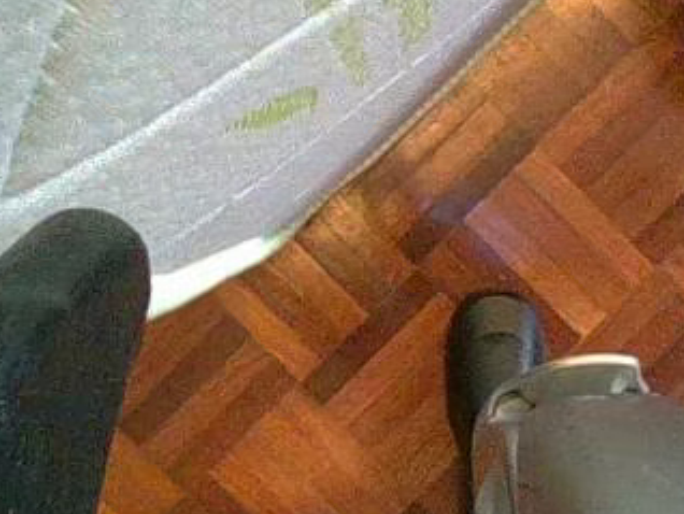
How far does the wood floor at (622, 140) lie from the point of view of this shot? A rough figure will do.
The camera is 64 cm from the wood floor at (622, 140).

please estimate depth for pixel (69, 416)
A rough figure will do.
Estimated at 8 cm.

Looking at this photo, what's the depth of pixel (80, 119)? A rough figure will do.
That's 14 cm.

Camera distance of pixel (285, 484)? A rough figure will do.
68 cm from the camera.

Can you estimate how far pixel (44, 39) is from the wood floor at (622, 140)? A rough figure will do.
Around 58 cm.

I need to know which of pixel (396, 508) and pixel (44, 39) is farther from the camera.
Pixel (396, 508), it's more distant.

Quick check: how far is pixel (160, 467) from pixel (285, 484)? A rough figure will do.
Looks like 10 cm.

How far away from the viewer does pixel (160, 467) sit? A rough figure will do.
Estimated at 68 cm.

